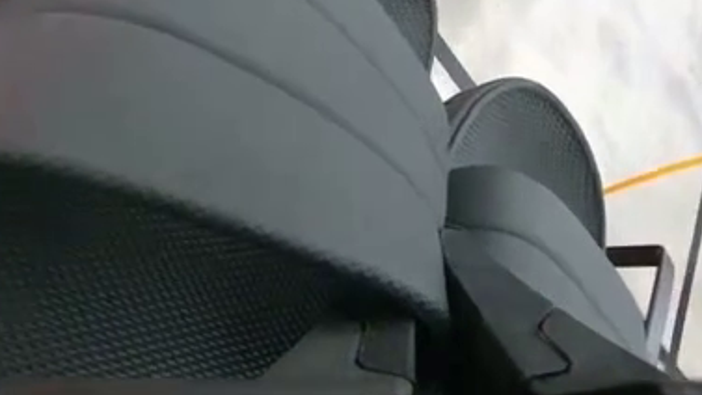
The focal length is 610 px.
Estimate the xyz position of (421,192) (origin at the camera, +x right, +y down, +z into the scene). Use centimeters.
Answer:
(1.2, -0.1, 9.8)

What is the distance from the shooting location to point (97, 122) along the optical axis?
0.235 ft

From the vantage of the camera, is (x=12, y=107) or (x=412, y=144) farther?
(x=412, y=144)

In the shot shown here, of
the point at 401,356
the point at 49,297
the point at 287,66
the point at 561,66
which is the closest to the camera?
the point at 401,356

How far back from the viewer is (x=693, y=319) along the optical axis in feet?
7.861

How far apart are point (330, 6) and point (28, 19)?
0.047 metres

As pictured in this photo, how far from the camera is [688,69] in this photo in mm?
2815

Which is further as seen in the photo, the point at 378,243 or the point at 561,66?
the point at 561,66

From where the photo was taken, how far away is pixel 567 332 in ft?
0.222

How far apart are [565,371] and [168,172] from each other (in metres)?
0.049

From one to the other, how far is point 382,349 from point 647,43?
2916 mm

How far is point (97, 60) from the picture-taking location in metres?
0.075

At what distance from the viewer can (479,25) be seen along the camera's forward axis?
1.871 m

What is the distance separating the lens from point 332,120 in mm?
90

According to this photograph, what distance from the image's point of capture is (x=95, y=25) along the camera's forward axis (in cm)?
7.8

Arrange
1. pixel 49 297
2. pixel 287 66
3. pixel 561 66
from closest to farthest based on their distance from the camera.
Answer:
pixel 287 66 < pixel 49 297 < pixel 561 66

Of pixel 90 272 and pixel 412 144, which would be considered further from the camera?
pixel 90 272

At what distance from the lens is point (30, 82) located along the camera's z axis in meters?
0.071

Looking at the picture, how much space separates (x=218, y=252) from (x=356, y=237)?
0.071 meters

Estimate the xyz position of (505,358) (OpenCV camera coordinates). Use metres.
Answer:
(0.016, 0.017, 0.064)

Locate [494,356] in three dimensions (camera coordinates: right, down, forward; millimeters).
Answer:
(16, 18, 68)

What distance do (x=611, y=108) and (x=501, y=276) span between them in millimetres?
2458
